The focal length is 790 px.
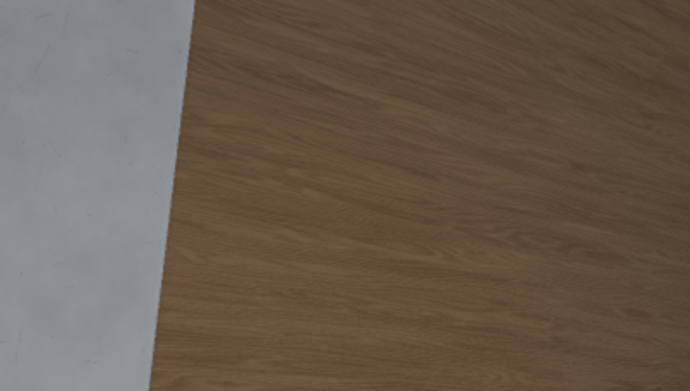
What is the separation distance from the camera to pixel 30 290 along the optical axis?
1.278ft

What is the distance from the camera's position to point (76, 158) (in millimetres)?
412

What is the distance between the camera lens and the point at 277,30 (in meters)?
1.306

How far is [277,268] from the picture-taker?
1.265m

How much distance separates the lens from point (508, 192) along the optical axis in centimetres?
164.7

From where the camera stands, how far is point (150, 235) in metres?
0.437

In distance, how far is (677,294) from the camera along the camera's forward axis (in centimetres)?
200.5
